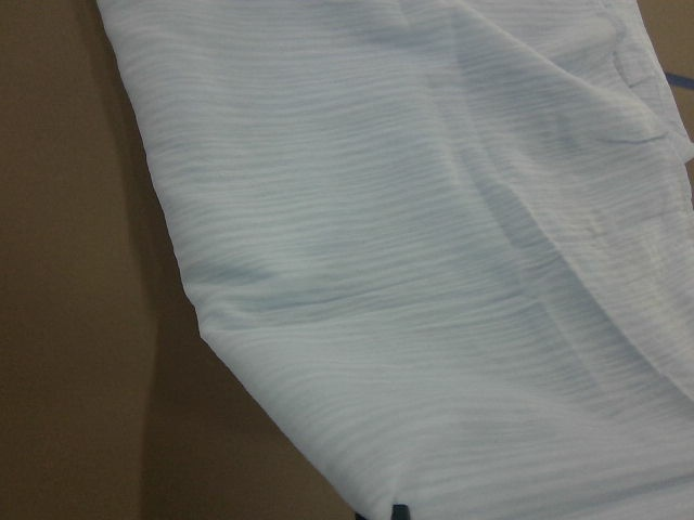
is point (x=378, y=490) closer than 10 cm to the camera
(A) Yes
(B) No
(B) No
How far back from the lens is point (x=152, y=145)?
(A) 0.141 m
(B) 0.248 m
(B) 0.248 m
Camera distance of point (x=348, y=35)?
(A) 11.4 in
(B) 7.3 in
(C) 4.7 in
(A) 11.4 in
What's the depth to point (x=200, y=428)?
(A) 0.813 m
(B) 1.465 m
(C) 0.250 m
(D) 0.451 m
(C) 0.250 m
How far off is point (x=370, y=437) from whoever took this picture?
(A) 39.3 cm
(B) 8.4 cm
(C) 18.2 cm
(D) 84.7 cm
(C) 18.2 cm
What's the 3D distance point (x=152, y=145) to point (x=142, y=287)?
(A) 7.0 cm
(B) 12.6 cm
(A) 7.0 cm
